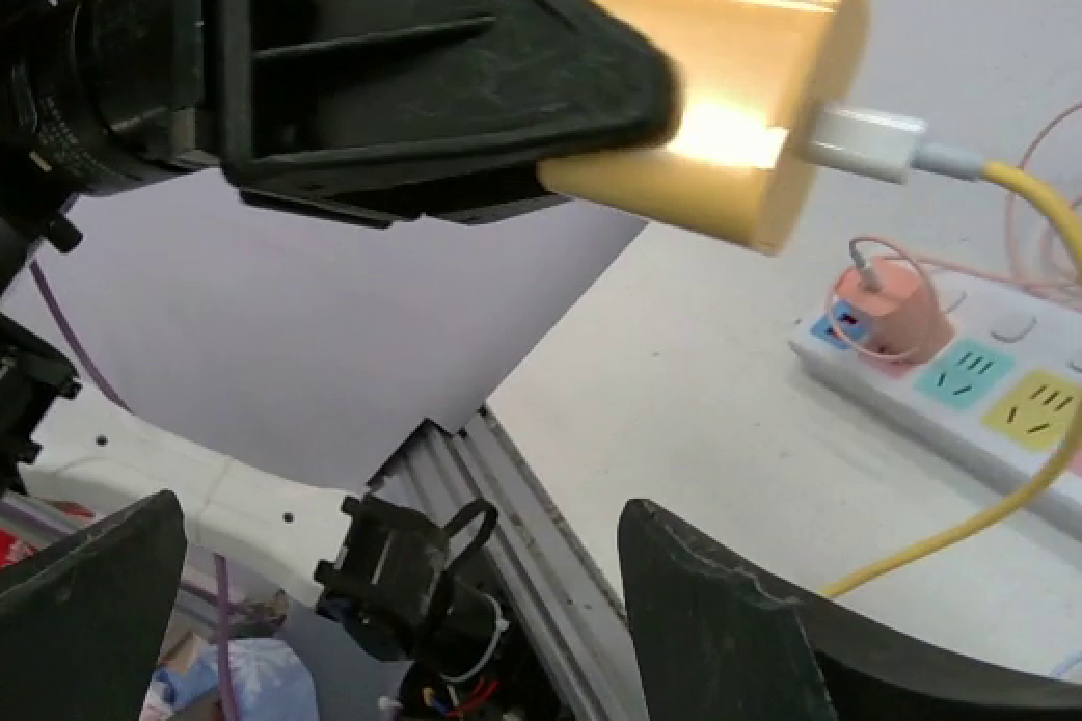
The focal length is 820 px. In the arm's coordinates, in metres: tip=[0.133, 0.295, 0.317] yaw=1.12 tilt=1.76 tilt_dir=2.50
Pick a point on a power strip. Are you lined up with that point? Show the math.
Power strip: pixel (999, 391)
Going straight down, the gripper lands: below the image
Gap right in the image ≈ 0.116 m
Gap up in the image ≈ 0.199 m
Image right, in the arm's axes = (cos(yaw), sin(yaw)) = (cos(1.12), sin(1.12)) = (0.436, 0.900)
Image up, in the arm's axes = (-sin(yaw), cos(yaw)) = (-0.900, 0.436)
Move = gap right × image right + gap up × image up = 0.116 × (0.436, 0.900) + 0.199 × (-0.900, 0.436) = (-0.129, 0.191) m
Target = tip + move = (0.133, 0.295) + (-0.129, 0.191) = (0.004, 0.486) m
Length of the move = √((-0.129)² + 0.191²) = 0.230 m
Lined up (within 0.02 m)? 0.230 ≥ 0.02, so no
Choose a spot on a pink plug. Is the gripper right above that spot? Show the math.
Pink plug: pixel (881, 314)
Going straight down, the gripper lands: below the image
Gap right in the image ≈ 0.099 m
Gap up in the image ≈ 0.241 m
Image right, in the arm's axes = (cos(yaw), sin(yaw)) = (cos(1.12), sin(1.12)) = (0.436, 0.900)
Image up, in the arm's axes = (-sin(yaw), cos(yaw)) = (-0.900, 0.436)
Move = gap right × image right + gap up × image up = 0.099 × (0.436, 0.900) + 0.241 × (-0.900, 0.436) = (-0.174, 0.194) m
Target = tip + move = (0.133, 0.295) + (-0.174, 0.194) = (-0.041, 0.489) m
Length of the move = √((-0.174)² + 0.194²) = 0.261 m
Lined up (within 0.02 m)? 0.261 ≥ 0.02, so no
